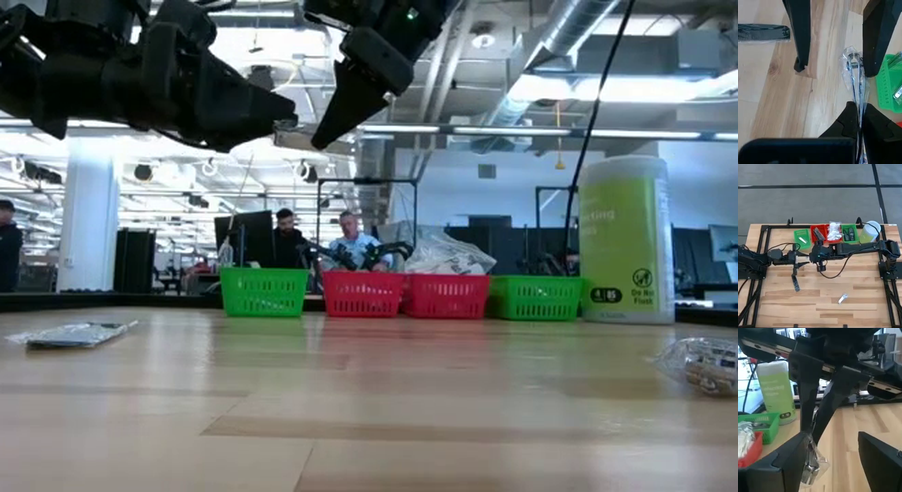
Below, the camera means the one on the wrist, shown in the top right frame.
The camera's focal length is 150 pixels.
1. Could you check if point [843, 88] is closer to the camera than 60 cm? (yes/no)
yes
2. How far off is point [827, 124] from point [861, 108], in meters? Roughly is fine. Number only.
0.19
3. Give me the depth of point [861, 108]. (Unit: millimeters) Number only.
90
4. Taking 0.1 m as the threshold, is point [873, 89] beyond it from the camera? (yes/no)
yes
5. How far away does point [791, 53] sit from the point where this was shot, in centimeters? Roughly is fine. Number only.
29
